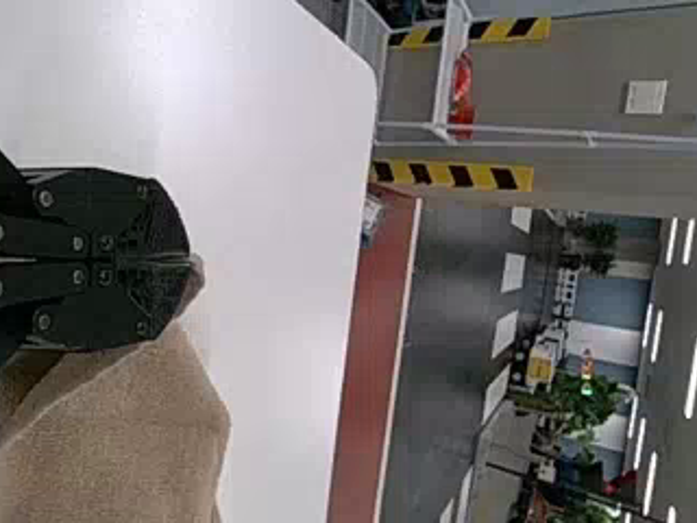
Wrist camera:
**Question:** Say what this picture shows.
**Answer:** A black gripper holds a brown cloth over a white tabletop, with a large indoor space seen sideways in the background.

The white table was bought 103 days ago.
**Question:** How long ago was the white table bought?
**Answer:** 103 days ago

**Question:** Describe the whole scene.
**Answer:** A black gripper on the left pinches a piece of brown fabric above a smooth white table. Beyond the table, the view is turned on its side and shows a grey floor with a red strip and white markings, a grey wall or pillar with yellow and black striped bands, and a white railing. Green plants, equipment and bright ceiling lights are visible farther away.

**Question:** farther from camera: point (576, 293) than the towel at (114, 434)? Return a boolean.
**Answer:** True

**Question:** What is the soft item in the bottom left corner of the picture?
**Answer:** A brown cloth

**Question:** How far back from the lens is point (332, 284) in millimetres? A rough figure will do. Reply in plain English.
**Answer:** About 563 millimetres from the camera.

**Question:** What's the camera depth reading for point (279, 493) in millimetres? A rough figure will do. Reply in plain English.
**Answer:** 521 millimetres, roughly.

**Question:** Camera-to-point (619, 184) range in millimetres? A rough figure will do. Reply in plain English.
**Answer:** Approximately 1816 millimetres.

